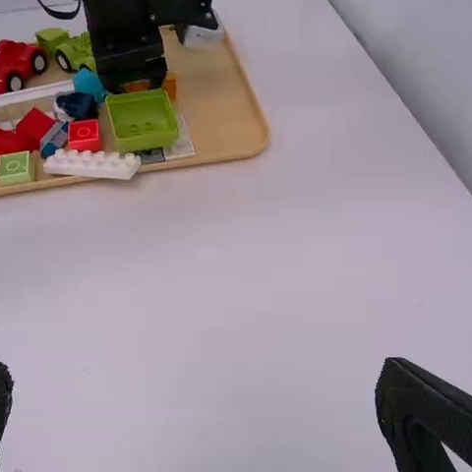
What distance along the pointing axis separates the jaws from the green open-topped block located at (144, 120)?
0.352 m
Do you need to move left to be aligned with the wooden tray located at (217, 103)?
no
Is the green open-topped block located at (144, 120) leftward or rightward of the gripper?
left
